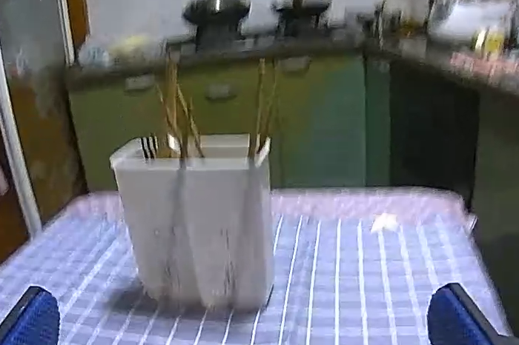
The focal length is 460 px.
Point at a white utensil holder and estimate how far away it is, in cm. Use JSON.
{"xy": [198, 218], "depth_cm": 41.3}
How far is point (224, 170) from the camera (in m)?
0.386
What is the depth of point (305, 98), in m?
1.928
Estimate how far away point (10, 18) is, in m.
1.375
